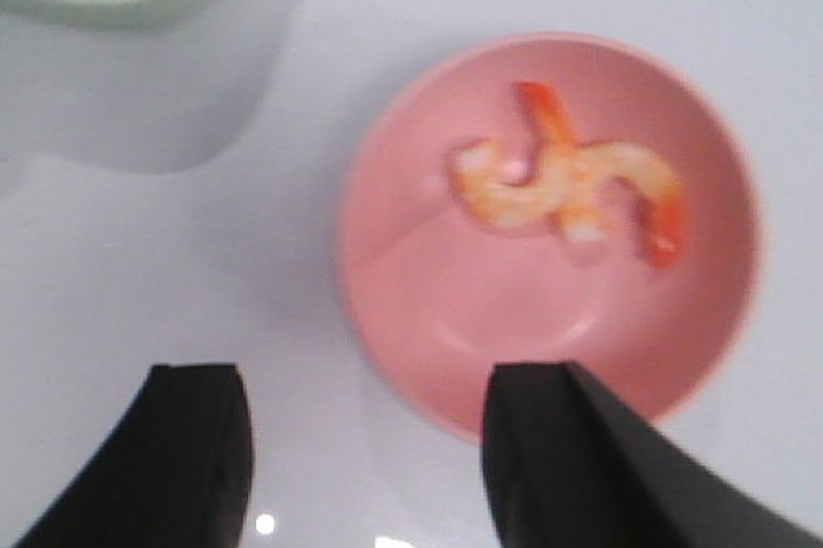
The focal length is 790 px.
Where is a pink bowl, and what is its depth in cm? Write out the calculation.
Location: (393, 324)
Opposite edges: (337, 253), (757, 211)
Size in pixels = sqrt((757 - 337)^2 + (253 - 211)^2) = 422 px
True size ≈ 13.7 cm
Depth = focal length * true size / size in pixels = 790 * 13.7 / 422 = 25.6 cm
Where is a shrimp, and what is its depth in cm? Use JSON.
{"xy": [570, 182], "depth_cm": 29.5}
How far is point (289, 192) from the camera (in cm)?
31.4
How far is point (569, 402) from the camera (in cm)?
10.1
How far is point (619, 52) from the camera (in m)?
0.264
